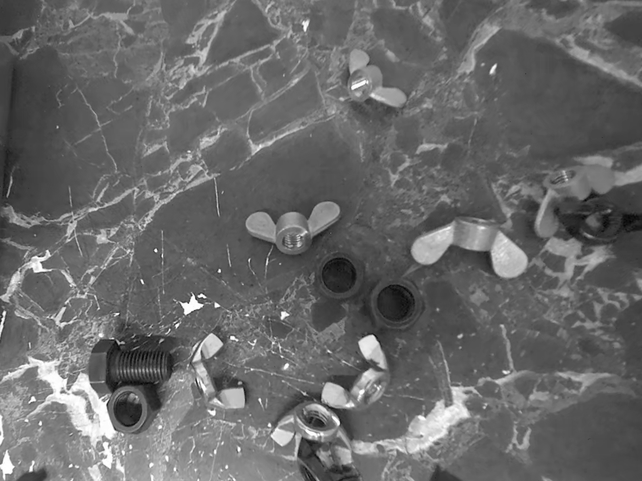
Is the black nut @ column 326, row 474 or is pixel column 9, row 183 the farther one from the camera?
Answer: Probably pixel column 9, row 183.
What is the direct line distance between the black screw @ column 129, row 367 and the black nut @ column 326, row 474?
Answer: approx 107 mm
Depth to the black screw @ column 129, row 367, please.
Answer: Around 178 mm.
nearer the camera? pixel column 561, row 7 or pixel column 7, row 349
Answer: That would be pixel column 7, row 349.
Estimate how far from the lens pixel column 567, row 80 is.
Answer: Approximately 229 mm.
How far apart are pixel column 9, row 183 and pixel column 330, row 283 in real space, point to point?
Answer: roughly 215 mm
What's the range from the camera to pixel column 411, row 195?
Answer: It's 216 mm away.
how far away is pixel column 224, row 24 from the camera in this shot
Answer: Around 239 mm.
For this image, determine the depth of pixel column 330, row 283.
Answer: The depth is 200 mm.
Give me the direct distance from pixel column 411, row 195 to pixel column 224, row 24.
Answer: Roughly 149 mm.
